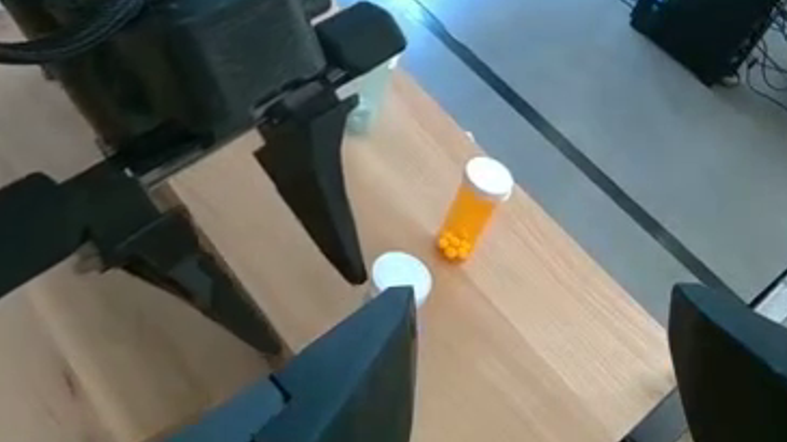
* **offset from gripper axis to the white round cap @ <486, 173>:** Left 0.5 in, down 2.5 in
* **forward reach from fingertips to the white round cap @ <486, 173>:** 10.0 in
